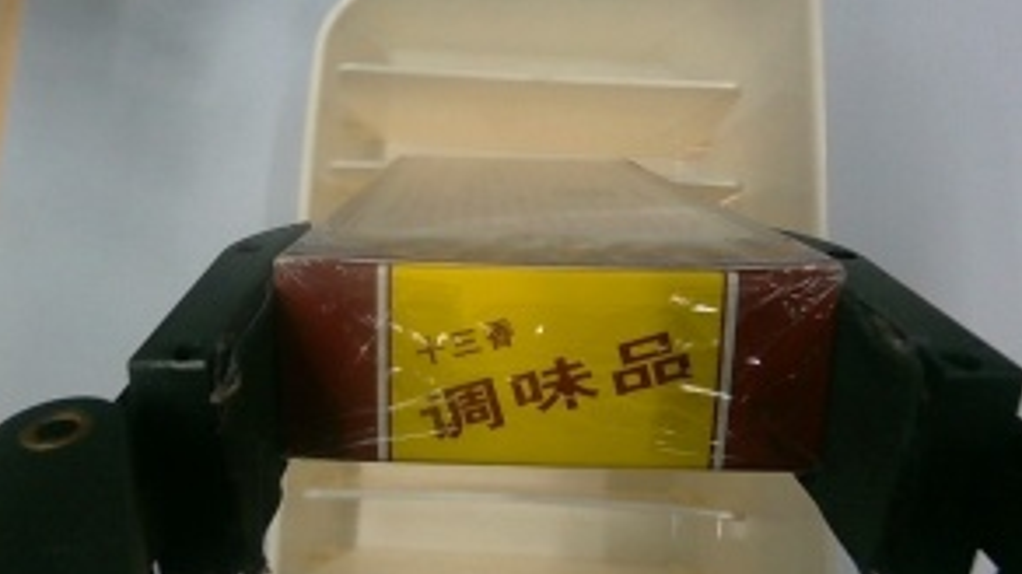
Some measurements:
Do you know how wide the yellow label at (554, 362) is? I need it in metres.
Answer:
0.022 m
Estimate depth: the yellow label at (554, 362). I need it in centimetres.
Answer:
8.0 cm
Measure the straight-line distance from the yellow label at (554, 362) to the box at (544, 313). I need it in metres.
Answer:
0.006 m
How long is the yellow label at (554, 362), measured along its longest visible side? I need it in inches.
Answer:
1.4 in
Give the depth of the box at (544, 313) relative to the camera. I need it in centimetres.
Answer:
7.9 cm
